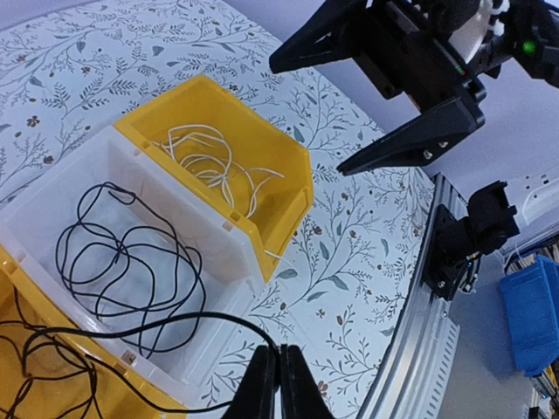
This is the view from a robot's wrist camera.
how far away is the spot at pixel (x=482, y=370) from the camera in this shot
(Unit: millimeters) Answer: I'd estimate 370 millimeters.
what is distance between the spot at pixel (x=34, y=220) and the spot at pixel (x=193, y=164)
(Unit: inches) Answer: Just about 7.1 inches.
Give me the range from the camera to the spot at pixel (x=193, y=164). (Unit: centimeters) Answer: Around 31.1 centimeters.
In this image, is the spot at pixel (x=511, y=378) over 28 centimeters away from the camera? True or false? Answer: true
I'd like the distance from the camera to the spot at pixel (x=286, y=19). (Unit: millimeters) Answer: Maybe 572 millimeters.
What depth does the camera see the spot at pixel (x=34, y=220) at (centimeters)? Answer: Roughly 15.9 centimeters from the viewpoint.
